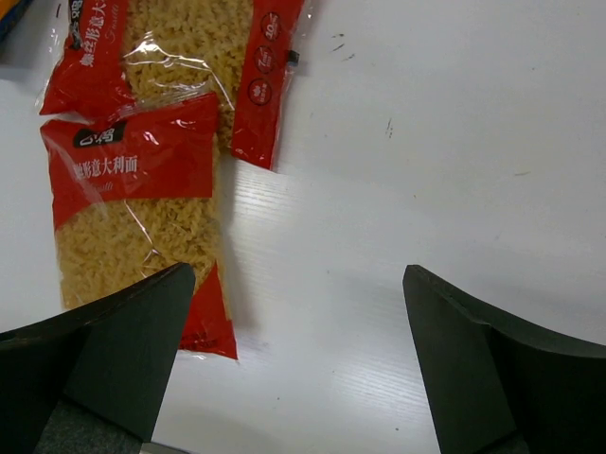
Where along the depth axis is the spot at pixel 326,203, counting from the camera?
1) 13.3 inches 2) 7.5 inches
1)
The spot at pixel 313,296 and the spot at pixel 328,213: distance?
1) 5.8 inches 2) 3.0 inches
2)
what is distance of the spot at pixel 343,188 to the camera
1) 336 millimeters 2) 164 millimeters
1)
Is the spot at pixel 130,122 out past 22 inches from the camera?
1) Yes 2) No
2)
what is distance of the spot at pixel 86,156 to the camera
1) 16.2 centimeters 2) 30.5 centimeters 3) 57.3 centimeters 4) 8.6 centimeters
2)
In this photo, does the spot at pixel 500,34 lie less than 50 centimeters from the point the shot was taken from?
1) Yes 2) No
1)
